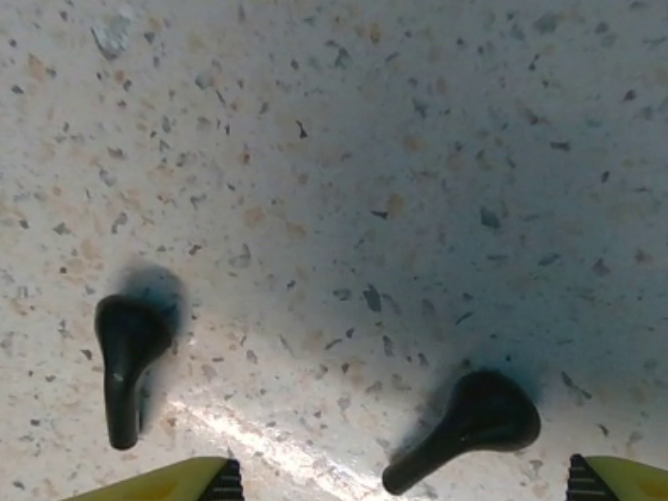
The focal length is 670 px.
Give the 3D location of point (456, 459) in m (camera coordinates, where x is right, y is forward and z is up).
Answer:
(0.023, 0.125, -0.040)

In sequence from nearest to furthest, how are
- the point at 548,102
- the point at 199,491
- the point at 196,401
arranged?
the point at 199,491, the point at 548,102, the point at 196,401

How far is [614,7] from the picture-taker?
10.8 centimetres

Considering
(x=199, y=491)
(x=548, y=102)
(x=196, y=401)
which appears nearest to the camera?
(x=199, y=491)

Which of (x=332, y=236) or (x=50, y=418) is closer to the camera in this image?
(x=332, y=236)

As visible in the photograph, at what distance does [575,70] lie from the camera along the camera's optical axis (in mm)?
111

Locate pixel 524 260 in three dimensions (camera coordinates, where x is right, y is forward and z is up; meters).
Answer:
(0.034, 0.117, -0.002)

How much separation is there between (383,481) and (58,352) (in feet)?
0.24

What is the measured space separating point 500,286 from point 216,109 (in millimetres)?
63

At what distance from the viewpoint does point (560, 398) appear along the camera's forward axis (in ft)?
0.39

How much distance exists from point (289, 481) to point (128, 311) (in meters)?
0.05

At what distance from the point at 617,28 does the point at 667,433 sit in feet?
0.24

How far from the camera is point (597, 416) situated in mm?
117

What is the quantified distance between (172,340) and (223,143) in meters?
0.04

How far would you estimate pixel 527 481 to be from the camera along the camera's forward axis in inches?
4.81

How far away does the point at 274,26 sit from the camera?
0.12 m

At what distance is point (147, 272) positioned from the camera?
0.14 meters

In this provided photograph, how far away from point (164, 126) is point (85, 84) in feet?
0.06

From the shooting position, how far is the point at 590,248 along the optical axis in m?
0.11

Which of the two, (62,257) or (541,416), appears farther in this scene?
(62,257)

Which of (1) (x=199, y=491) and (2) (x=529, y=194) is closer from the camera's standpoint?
(1) (x=199, y=491)

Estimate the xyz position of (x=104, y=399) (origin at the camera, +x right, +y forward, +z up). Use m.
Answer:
(-0.044, 0.132, -0.029)

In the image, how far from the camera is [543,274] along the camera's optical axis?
11.7cm
